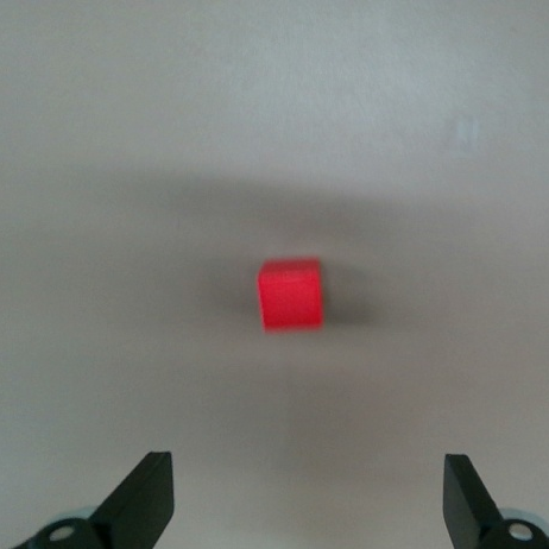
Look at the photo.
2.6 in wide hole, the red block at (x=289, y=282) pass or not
Yes
